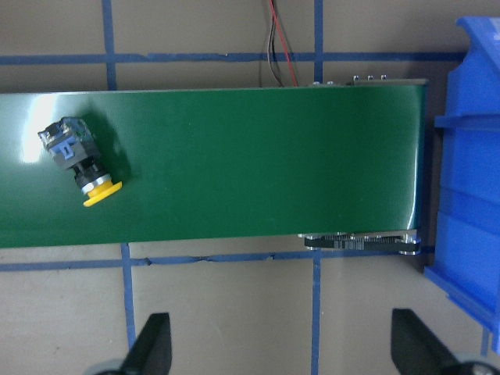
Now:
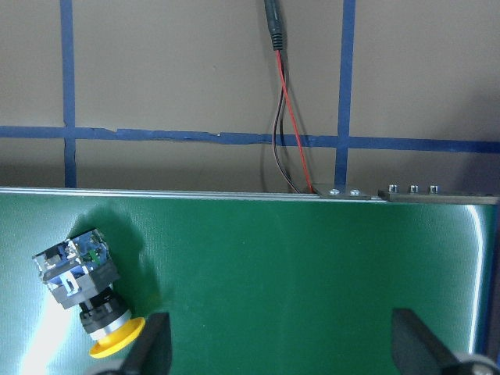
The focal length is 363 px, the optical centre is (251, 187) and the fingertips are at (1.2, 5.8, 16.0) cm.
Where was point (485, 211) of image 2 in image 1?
[418, 90]
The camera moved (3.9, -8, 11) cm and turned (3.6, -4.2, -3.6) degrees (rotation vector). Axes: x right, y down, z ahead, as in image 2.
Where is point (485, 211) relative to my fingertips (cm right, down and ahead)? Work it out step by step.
In image 1: (418, 90)
Lens distortion: small
Corrected for the turn = (418, 90) rotated by (-3.6, 4.2, 3.6) degrees = (454, 123)
Disparity in y = 123 − 211 = -88 px
Pixels from centre = 123 − 187 = -64 px
Depth = (focal length × move down − pixels from centre × move ahead) ÷ disparity = (363 × (-8) − (-64) × 11) ÷ (-88) = (-2904 − (-704)) ÷ (-88) = -2200 ÷ (-88) = 25.0 cm
Right of the camera = (x − centre x) × depth ÷ focal length = (485 − 251) × 25.0 ÷ 363 = 16.1 cm
Down from the camera = (y − centre y) × depth ÷ focal length = (211 − 187) × 25.0 ÷ 363 = 1.7 cm
Offset = (right, down, depth) − fingertips = (16.1, 1.7, 25.0) − (1.2, 5.8, 16.0) = (14.9, -4.1, 9.0) cm
Would the fingertips close on that exact spot? no
